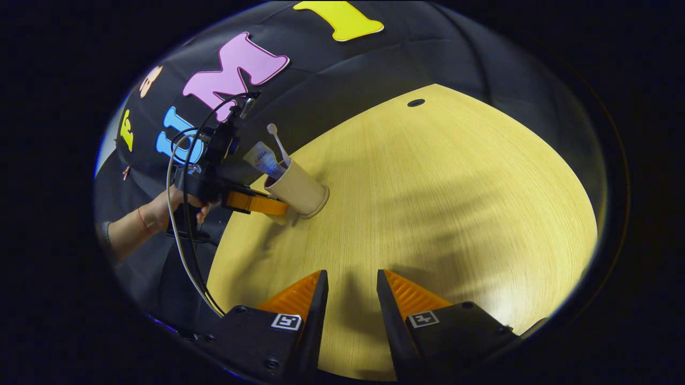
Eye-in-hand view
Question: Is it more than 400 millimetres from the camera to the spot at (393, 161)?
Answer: no

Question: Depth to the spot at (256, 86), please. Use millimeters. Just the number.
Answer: 389

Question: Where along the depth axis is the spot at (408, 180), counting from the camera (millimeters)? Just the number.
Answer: 240

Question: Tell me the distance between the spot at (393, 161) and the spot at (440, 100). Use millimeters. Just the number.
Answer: 270

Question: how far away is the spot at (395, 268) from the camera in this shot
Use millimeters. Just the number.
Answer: 170

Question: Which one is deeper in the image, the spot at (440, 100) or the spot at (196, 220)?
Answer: spot at (440, 100)

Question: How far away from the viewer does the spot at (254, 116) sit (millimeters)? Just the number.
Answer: 485

